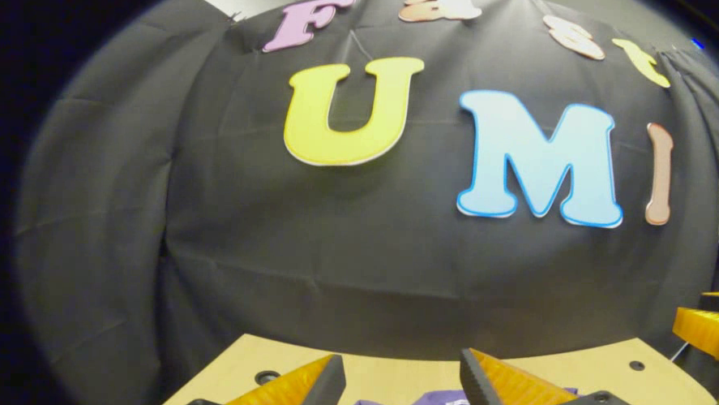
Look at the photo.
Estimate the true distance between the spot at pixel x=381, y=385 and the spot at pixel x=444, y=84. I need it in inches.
roughly 30.8 inches
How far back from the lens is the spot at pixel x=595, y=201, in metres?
roughly 0.408 metres
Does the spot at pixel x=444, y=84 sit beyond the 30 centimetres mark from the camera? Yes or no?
yes
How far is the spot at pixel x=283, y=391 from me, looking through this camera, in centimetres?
roughly 7.7 centimetres
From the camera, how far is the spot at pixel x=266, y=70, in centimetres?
roughly 73.4 centimetres
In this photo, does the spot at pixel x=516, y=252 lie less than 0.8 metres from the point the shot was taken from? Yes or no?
yes
